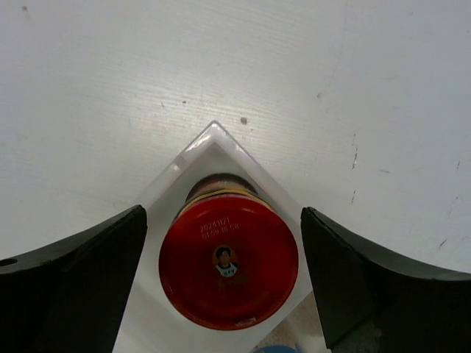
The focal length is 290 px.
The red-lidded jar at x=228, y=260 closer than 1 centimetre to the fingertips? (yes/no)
no
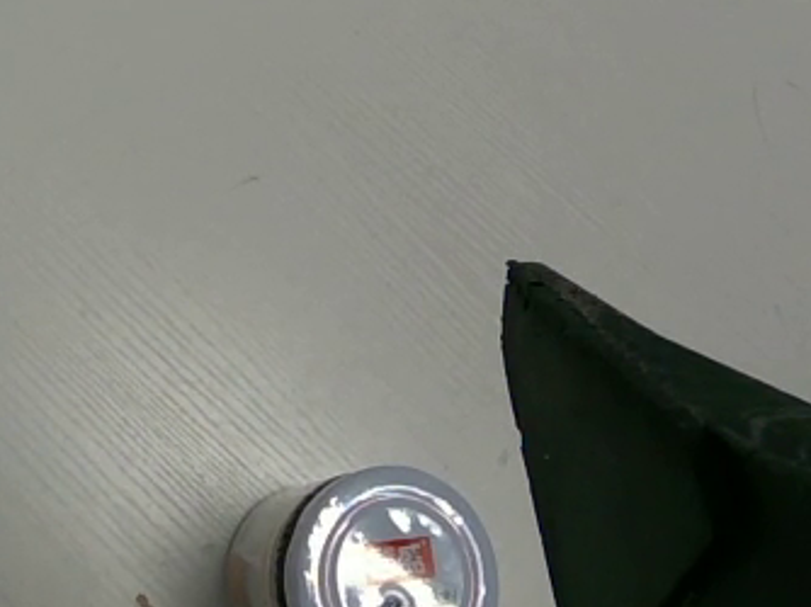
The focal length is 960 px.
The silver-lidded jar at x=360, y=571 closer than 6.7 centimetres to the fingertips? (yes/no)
no
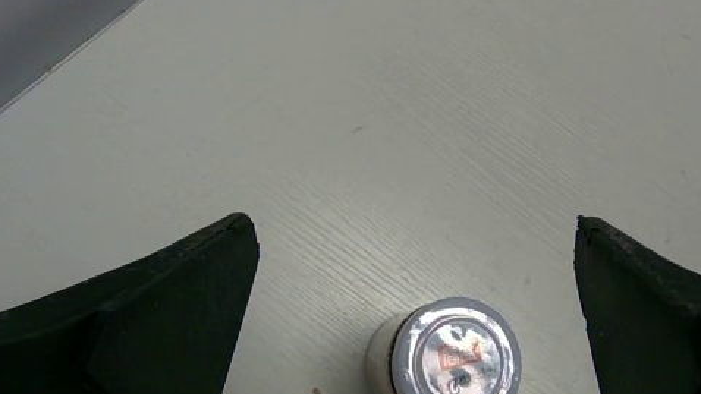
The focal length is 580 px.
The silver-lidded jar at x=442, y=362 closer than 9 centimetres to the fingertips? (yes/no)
no
